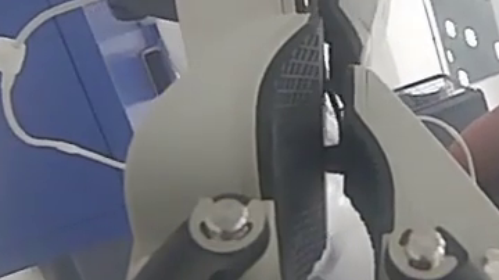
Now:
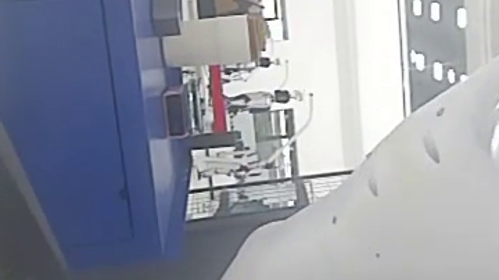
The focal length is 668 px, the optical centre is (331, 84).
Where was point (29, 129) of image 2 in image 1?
out of view
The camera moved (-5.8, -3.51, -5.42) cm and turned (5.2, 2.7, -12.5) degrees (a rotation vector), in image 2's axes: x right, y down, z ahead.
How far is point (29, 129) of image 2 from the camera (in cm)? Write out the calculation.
Match in image 1: out of view, so can't triangulate
Depth ≈ 70.9 cm
